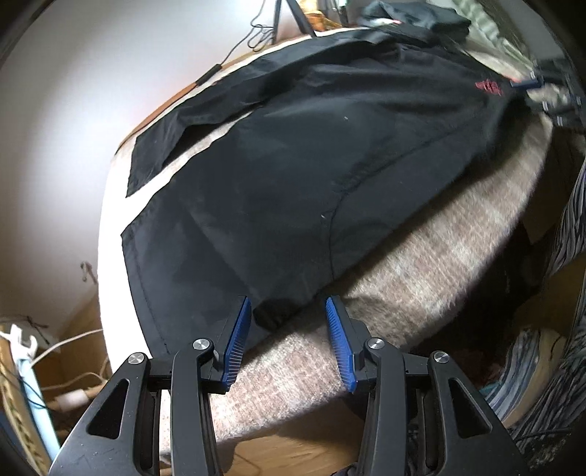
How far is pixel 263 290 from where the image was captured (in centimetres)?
13.1

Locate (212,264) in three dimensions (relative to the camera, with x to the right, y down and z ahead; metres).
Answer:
(-0.054, 0.012, 0.149)

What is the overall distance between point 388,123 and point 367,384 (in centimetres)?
18.7

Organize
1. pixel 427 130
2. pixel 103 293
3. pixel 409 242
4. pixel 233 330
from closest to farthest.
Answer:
pixel 233 330
pixel 409 242
pixel 427 130
pixel 103 293

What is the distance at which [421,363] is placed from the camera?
0.220ft

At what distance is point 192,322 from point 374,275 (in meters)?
0.12

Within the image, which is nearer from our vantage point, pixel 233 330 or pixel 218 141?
pixel 233 330

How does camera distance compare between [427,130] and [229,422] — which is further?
[427,130]

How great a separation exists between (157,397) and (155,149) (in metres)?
0.30

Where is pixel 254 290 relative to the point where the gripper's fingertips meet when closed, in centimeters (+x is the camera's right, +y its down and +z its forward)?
(-2.2, -0.9, 0.2)

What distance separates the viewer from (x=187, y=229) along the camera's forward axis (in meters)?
0.17

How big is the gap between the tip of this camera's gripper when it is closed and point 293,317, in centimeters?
0.8

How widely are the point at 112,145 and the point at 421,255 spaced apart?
612 mm

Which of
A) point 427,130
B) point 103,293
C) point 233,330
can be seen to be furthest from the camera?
point 103,293

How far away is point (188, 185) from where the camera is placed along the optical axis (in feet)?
0.63

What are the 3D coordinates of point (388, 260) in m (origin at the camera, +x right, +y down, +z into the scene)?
(0.054, 0.008, 0.120)

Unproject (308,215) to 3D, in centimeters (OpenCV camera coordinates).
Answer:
(1.1, -2.0, 14.3)

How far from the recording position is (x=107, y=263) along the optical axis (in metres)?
0.20

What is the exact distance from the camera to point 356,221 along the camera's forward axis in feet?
0.44

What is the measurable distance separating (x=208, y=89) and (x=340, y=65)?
8.92 inches

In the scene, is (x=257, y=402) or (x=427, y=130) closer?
(x=257, y=402)

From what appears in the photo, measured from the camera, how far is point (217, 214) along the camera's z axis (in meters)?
0.17

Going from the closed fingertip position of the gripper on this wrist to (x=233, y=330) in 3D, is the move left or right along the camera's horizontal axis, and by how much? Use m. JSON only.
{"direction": "left", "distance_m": 0.025}

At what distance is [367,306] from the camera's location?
0.11 m

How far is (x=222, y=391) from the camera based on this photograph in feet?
0.21

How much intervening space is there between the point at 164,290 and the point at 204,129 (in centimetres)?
18.9

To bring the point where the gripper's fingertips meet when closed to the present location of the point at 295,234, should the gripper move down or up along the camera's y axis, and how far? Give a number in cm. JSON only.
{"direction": "up", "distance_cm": 4.2}
